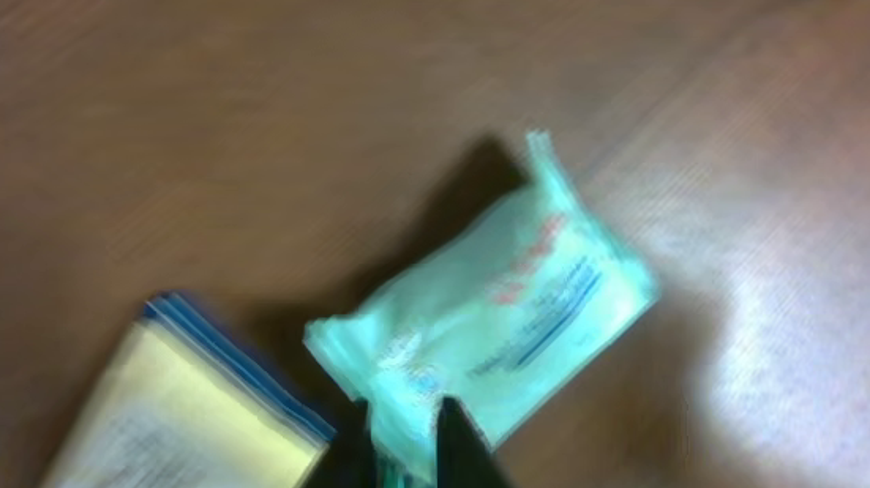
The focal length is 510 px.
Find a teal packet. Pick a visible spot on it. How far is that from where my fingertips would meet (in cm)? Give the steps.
Where the fingertips would meet: pixel (405, 427), depth ≈ 9.5 cm
Teal packet: pixel (480, 329), depth ≈ 17.0 cm
Ahead = object depth − fingertip depth = 17.0 − 9.5 = 7.5 cm
Right of the fingertips ≈ 2.4 cm
Down from the fingertips ≈ -0.6 cm
Distance = √(ahead² + right² + down²) = √(7.5² + 2.4² + (-0.6)²) = 7.9 cm
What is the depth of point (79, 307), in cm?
17.5
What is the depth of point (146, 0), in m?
0.179
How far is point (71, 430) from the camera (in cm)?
17.4
